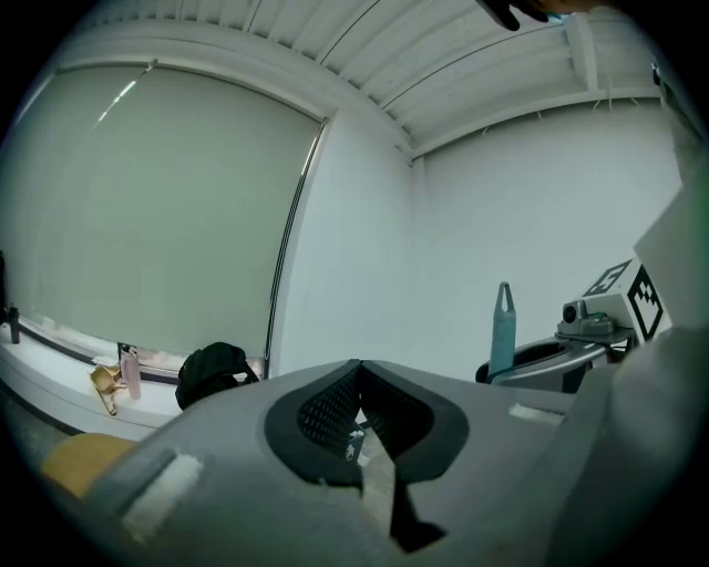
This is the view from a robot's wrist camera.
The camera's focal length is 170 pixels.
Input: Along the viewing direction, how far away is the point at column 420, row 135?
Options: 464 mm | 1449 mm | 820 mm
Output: 1449 mm
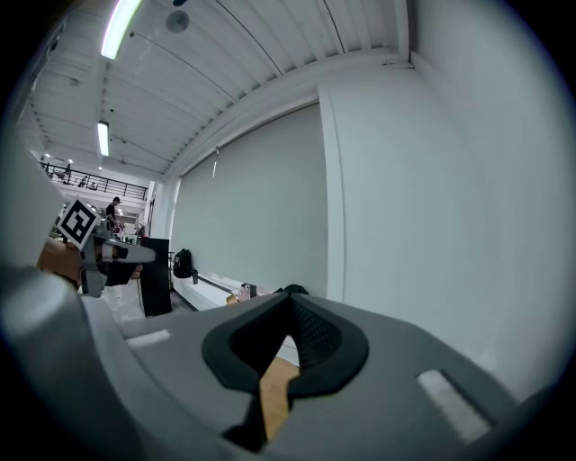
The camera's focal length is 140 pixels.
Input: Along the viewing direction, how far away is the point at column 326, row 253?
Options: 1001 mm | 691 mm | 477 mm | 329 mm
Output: 1001 mm
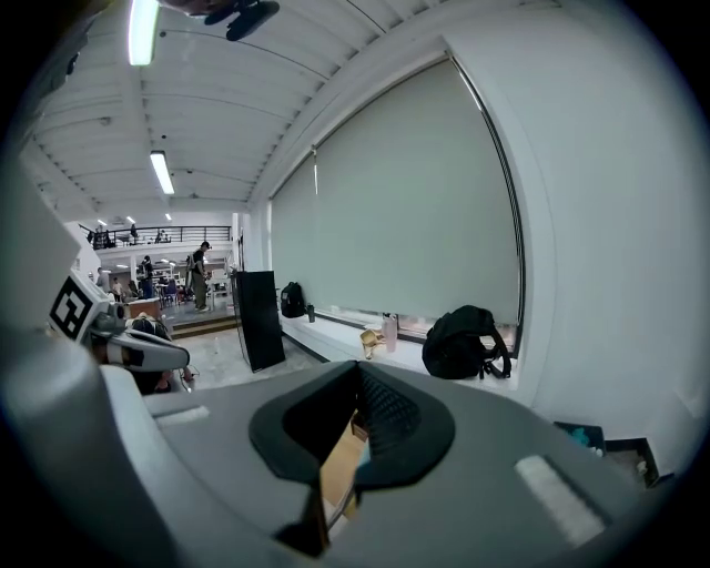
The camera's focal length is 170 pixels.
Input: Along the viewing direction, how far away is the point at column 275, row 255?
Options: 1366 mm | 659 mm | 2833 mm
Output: 2833 mm
